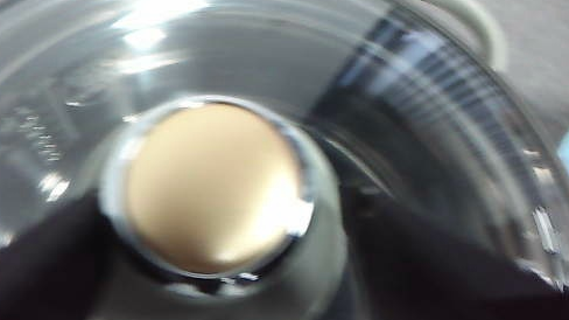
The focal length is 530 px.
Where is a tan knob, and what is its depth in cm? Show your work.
Pixel: (213, 175)
Edges: (137, 151), (290, 227)
Span in the image = sqrt((290 - 137)**2 + (227 - 151)**2) = 171 px
True span ~ 3.9 cm
Distance = focal length * true span / span in the image = 530 * 3.9 / 171 = 12.1 cm
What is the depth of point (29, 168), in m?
0.206
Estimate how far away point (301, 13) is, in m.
0.224
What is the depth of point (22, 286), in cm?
8.4
